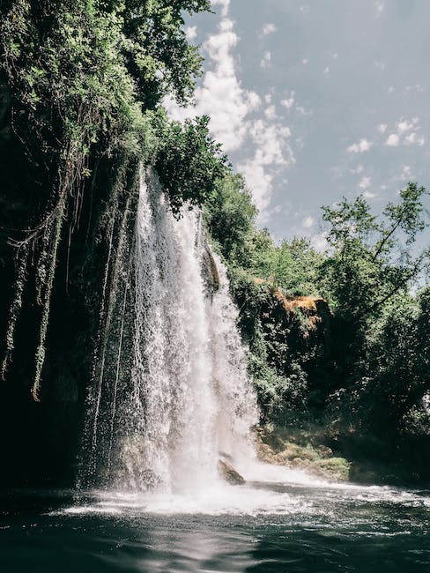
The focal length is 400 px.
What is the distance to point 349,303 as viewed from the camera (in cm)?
2069

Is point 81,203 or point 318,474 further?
point 318,474

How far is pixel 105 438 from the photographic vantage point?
1010 cm

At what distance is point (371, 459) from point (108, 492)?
11.8 m

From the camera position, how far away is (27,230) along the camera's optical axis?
22.7 feet

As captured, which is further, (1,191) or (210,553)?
(1,191)

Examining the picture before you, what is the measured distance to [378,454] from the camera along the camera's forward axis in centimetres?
1684

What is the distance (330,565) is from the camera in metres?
4.84

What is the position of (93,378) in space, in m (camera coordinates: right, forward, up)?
(-2.91, 9.51, -2.21)

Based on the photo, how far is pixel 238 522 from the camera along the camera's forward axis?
6.73 m

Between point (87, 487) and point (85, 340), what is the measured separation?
140 inches

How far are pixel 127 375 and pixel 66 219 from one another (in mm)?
4141

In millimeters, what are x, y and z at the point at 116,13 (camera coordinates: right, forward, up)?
(-3427, 13805, 9511)

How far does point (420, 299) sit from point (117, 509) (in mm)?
15806

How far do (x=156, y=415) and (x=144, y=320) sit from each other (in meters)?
2.42

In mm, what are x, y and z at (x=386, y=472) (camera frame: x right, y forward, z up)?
(6782, 15664, -7340)

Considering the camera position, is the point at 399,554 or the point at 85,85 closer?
the point at 399,554

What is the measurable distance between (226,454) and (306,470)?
3.40 meters

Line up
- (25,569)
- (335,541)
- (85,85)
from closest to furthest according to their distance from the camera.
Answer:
(25,569) → (335,541) → (85,85)

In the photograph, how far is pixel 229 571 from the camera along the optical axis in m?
4.39

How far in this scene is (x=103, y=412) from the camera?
10.0 meters

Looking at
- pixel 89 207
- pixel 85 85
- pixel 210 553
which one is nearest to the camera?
pixel 210 553

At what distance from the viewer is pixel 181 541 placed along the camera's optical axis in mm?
5312
